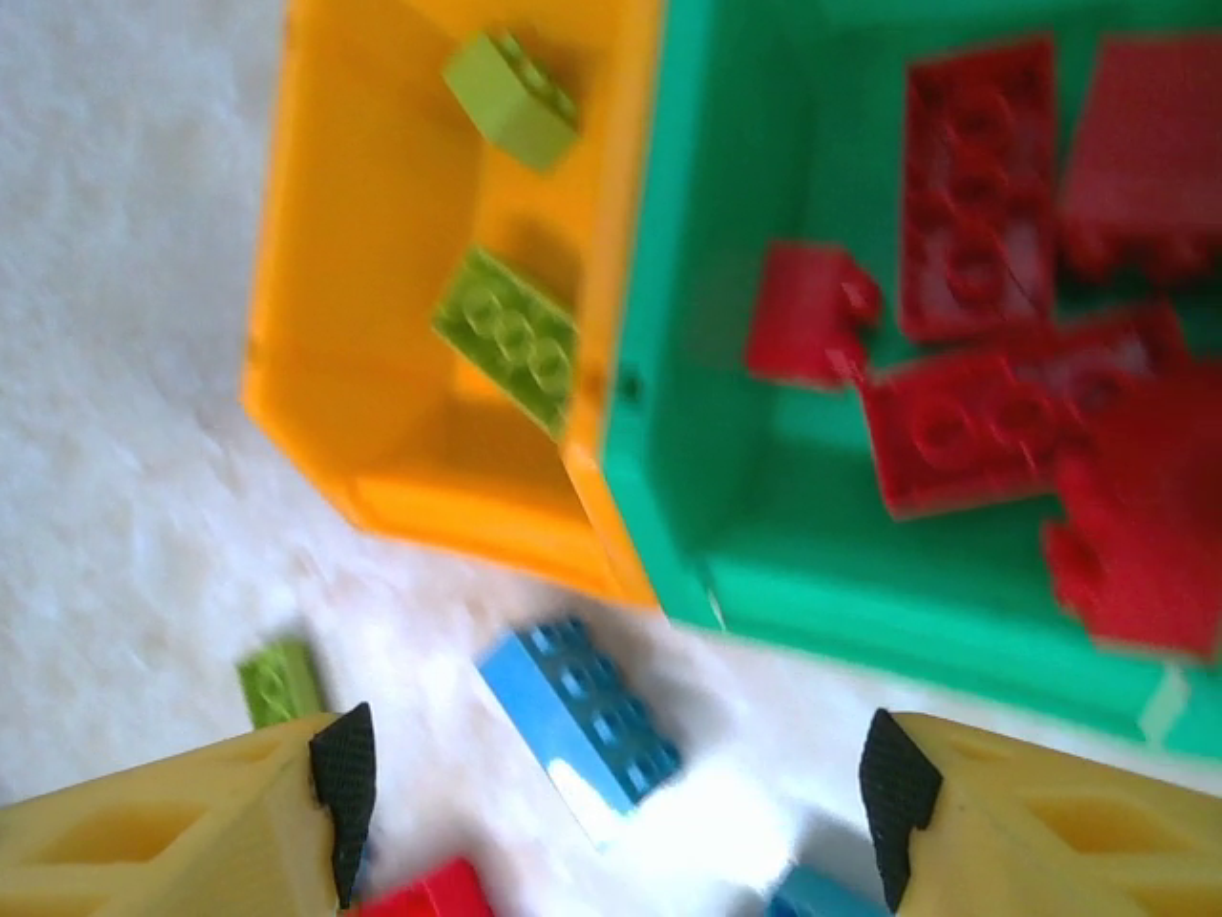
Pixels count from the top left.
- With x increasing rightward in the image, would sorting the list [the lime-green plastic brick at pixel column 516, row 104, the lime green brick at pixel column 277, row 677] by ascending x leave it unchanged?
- no
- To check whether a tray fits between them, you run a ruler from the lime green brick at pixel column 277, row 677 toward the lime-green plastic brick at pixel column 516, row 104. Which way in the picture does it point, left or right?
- right
